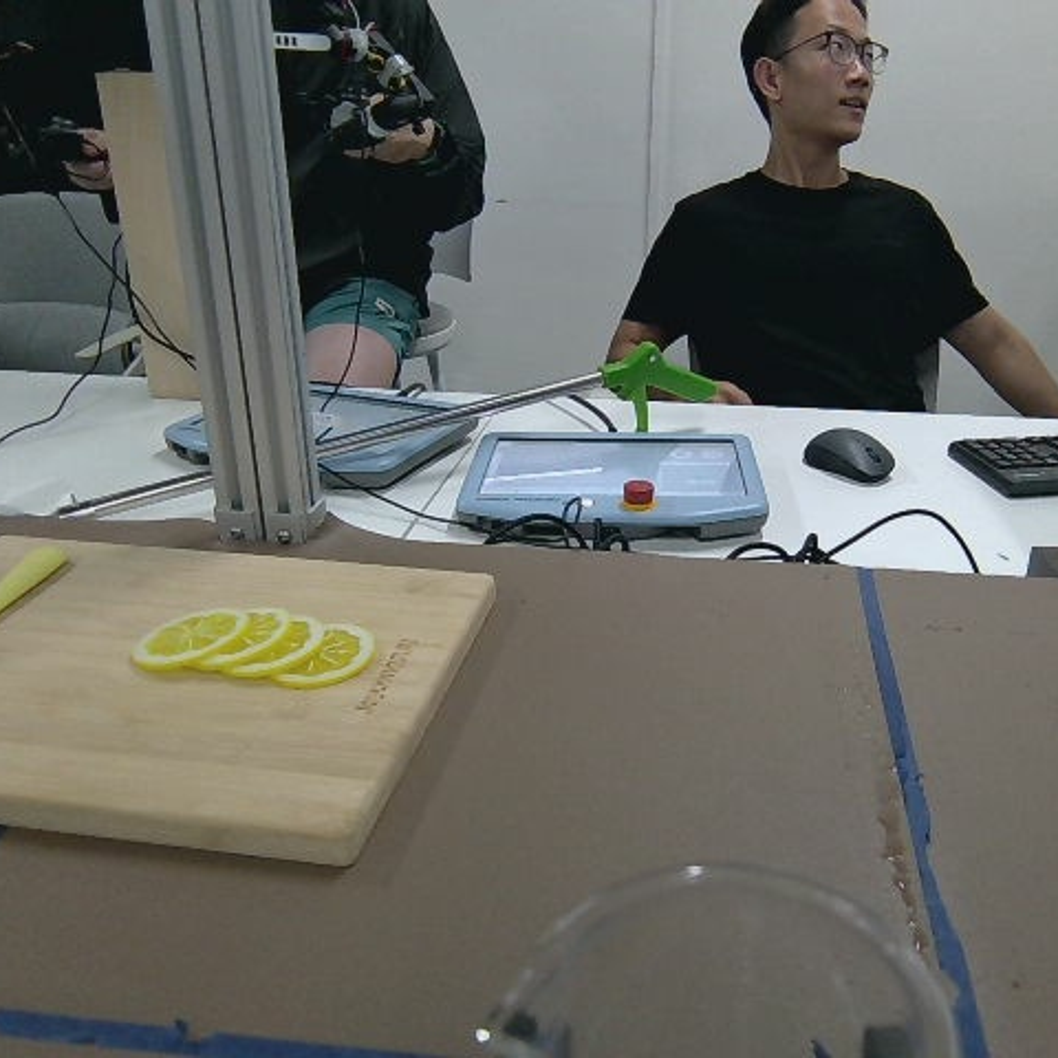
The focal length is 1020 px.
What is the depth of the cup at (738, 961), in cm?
38.2
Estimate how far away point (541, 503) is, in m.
0.969
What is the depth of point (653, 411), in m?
1.316
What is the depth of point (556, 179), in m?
2.441
